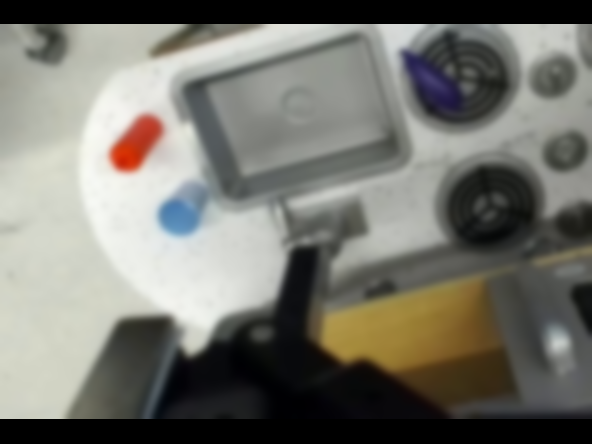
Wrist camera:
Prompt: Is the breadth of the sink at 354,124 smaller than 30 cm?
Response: yes

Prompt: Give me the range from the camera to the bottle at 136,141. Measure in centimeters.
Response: 68 cm

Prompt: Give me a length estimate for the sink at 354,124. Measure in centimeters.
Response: 25 cm

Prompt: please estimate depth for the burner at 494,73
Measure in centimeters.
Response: 73 cm

